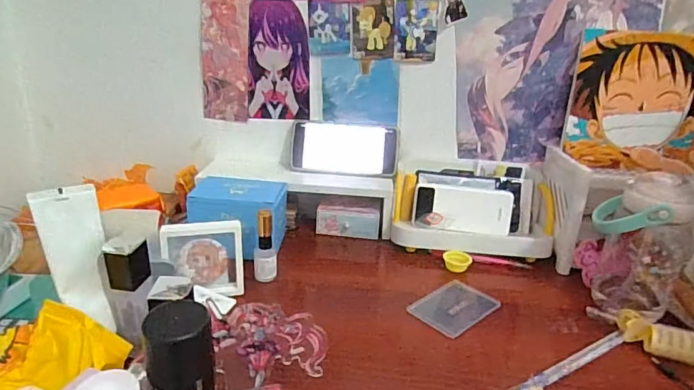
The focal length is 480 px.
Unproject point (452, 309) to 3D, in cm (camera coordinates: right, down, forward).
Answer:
(12.4, 13.5, 56.5)

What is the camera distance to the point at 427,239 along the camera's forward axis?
683mm

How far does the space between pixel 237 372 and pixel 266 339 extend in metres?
0.041

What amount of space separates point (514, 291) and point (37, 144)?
0.764 m

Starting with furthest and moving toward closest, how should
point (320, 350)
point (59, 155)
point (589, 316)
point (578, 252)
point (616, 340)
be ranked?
1. point (59, 155)
2. point (578, 252)
3. point (589, 316)
4. point (616, 340)
5. point (320, 350)

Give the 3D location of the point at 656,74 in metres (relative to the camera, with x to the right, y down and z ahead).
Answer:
(0.441, -0.173, 0.682)

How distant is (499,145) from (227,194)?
424 mm

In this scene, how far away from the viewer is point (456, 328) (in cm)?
53.9

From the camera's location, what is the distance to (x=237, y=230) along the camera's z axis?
21.73 inches

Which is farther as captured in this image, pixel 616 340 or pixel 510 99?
pixel 510 99

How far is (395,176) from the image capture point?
0.743m

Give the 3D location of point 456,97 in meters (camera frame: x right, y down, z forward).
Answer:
(0.167, -0.150, 0.732)

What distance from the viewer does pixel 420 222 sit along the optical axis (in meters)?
0.723

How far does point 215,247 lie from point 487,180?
43.3 centimetres

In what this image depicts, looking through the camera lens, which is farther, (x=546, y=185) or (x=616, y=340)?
(x=546, y=185)

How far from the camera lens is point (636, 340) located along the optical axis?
0.523 m

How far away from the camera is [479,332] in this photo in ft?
1.762

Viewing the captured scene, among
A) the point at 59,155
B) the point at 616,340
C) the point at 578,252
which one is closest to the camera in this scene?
the point at 616,340

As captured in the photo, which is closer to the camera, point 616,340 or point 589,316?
point 616,340

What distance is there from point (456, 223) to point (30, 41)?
0.705 m

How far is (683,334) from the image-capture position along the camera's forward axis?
19.58 inches

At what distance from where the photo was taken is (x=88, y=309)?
0.450 metres

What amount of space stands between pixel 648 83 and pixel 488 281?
1.220 ft
